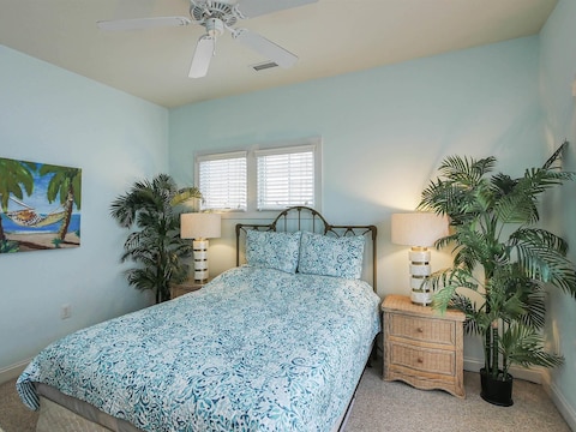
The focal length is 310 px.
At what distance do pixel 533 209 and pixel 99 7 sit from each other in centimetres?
340

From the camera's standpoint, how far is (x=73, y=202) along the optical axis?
122 inches

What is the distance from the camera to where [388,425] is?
6.73ft

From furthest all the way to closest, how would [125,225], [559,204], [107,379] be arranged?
[125,225] → [559,204] → [107,379]

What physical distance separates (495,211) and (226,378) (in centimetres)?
213

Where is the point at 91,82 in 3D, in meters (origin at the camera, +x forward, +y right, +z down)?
(3.27, -2.15, -1.46)

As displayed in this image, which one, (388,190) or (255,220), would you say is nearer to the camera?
(388,190)

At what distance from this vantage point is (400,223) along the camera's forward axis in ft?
8.57

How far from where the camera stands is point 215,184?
3926 mm

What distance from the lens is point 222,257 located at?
151 inches

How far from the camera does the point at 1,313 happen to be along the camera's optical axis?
256 cm

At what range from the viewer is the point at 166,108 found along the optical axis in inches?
166

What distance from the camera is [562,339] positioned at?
2215 millimetres

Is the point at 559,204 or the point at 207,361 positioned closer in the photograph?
the point at 207,361

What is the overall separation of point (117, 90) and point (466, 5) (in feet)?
11.6

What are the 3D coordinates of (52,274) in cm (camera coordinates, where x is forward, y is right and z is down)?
(292, -232, 57)

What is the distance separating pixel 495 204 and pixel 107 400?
2.65 meters

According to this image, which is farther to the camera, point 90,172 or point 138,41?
point 90,172

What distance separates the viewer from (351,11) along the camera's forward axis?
223 cm

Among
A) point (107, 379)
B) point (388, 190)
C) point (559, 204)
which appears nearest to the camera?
point (107, 379)

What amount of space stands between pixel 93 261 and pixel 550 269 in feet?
13.1

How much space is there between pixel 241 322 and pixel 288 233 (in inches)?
52.9

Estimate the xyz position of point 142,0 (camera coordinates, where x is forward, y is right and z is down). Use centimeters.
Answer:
(207, -101, -148)
